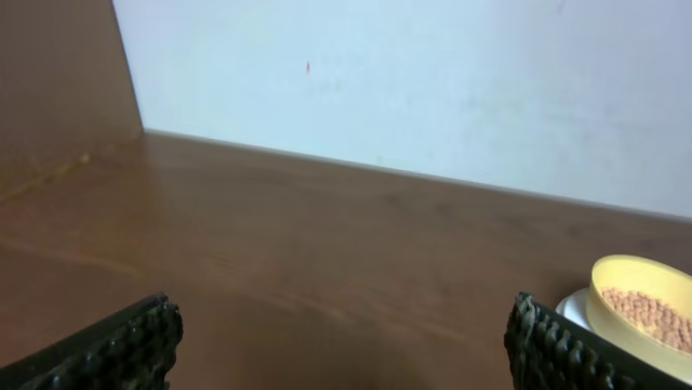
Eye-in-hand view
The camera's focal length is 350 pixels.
Input: If the end effector travels 0.09 metres straight along where it's pointed, does it stop short of the yellow bowl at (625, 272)? (Y/N)
Output: Y
Input: Is the yellow bowl to your left, gripper-wise? (Y/N)
Output: N
